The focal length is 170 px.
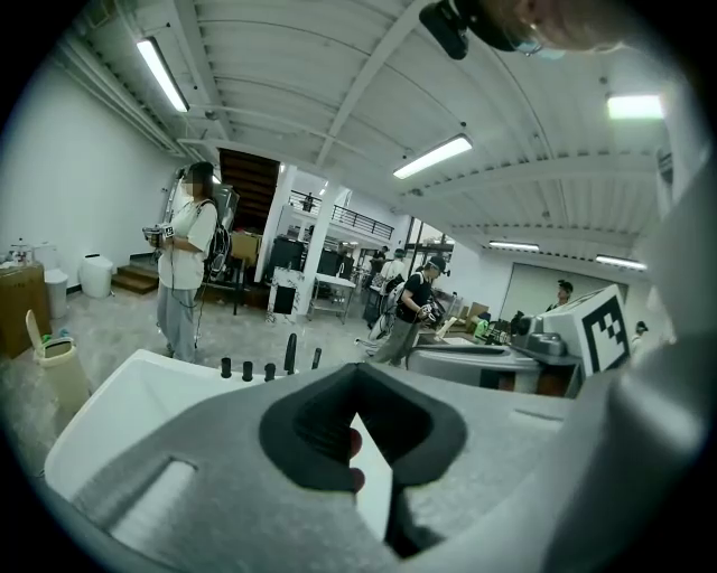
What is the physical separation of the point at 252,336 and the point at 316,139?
2958mm

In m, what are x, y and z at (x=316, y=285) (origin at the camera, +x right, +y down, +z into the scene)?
(-0.760, 0.027, 3.099)

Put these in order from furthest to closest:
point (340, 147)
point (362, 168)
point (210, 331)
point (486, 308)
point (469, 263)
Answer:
point (469, 263) > point (486, 308) > point (362, 168) > point (340, 147) > point (210, 331)

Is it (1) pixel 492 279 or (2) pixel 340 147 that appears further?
(1) pixel 492 279

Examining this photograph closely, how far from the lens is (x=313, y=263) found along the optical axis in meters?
2.940

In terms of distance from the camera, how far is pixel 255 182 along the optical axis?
10.033ft

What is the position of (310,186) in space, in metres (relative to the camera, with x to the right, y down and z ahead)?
(-2.343, -4.994, 7.694)

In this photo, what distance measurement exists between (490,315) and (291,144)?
661.7 centimetres

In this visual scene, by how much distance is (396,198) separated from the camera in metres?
3.439

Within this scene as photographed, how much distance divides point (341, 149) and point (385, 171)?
856 mm

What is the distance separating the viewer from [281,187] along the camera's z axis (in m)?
2.774

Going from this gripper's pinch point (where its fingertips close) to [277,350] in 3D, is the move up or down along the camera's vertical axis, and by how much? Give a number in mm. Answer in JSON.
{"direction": "down", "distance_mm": 733}

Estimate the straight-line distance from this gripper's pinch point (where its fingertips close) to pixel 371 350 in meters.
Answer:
2.514

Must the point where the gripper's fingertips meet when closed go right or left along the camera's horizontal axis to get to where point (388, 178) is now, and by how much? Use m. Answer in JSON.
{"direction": "right", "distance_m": 0.570}

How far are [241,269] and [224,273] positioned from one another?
0.692m

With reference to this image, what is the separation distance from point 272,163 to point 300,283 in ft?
8.434

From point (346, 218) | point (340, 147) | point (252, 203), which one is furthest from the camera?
point (346, 218)

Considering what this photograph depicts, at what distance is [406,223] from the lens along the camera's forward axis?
29.911 ft

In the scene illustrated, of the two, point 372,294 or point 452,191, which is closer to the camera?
point 452,191

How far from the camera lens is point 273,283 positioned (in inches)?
90.07

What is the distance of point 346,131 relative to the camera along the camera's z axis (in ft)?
5.853

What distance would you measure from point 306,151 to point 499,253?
619.7 cm

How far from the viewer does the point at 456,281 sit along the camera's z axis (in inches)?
238.56

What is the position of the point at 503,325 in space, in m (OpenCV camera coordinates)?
(4.401, 1.226, 4.066)

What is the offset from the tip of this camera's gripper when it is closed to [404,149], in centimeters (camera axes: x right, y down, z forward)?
(64.5, -190.4, 178.5)

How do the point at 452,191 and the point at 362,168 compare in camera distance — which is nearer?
the point at 452,191

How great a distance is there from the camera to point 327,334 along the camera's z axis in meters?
2.629
